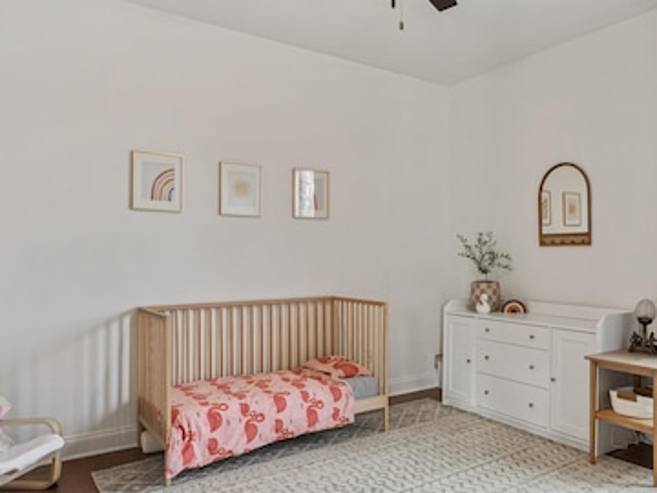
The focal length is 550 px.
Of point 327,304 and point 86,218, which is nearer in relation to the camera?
point 86,218

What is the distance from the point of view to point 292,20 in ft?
13.1

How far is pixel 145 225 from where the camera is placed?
393cm

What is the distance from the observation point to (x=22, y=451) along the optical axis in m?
2.98

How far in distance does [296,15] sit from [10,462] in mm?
3067

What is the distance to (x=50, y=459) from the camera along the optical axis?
3456 mm

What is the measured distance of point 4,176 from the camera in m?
3.56

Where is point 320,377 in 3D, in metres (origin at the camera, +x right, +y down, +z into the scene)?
(-0.04, 0.91, 3.90)

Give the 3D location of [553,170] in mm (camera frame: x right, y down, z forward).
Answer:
(1772, -597, 4100)

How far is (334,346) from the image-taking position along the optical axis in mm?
4476

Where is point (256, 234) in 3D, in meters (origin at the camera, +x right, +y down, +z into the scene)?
(-0.51, -0.09, 4.33)

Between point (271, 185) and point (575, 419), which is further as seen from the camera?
point (271, 185)

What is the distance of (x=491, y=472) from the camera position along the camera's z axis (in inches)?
119

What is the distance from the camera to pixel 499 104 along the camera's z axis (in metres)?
4.66

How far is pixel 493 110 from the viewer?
4.72 m

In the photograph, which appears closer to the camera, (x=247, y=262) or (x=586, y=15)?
(x=586, y=15)

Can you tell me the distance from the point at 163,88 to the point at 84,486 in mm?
2494

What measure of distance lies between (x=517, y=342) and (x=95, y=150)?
3.08 m

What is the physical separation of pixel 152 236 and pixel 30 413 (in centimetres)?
125

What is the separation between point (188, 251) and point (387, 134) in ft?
6.63

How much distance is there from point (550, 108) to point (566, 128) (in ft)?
0.82
